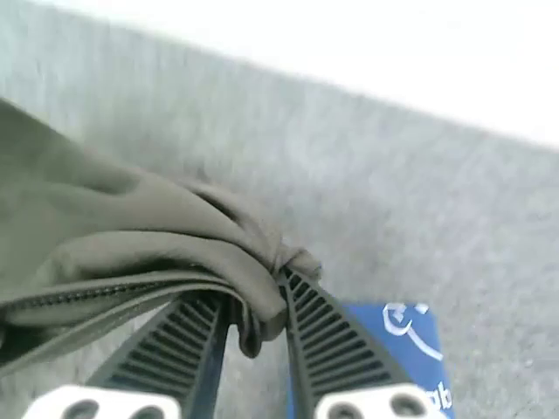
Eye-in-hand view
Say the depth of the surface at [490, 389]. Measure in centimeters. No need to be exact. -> 37 cm, roughly.
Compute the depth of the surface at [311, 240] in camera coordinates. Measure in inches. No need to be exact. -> It's 16 in away.
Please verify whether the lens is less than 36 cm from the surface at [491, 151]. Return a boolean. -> false
